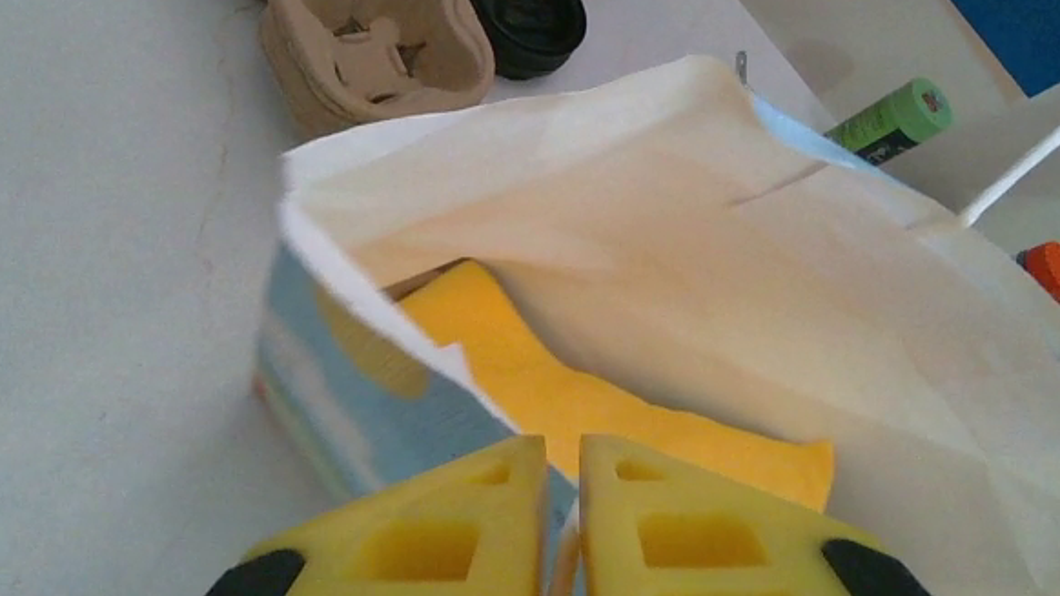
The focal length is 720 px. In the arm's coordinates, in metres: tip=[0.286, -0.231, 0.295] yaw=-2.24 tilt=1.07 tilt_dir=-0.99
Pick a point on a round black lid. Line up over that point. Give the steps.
Round black lid: pixel (527, 11)
Spot straight below the gripper: (236, 577)
Offset right in the image ≈ 0.115 m
Offset up in the image ≈ 0.359 m
Image right, in the arm's axes = (cos(yaw), sin(yaw)) = (cos(-2.24), sin(-2.24)) = (-0.620, -0.784)
Image up, in the arm's axes = (-sin(yaw), cos(yaw)) = (0.784, -0.620)
Move = offset right × image right + offset up × image up = 0.115 × (-0.620, -0.784) + 0.359 × (0.784, -0.620) = (0.210, -0.313) m
New position = tip + move = (0.286, -0.231) + (0.210, -0.313) = (0.496, -0.544) m
Length of the move = √(0.210² + (-0.313)²) = 0.377 m
Already lined up (within 0.02 m)? 0.377 ≥ 0.02, so no
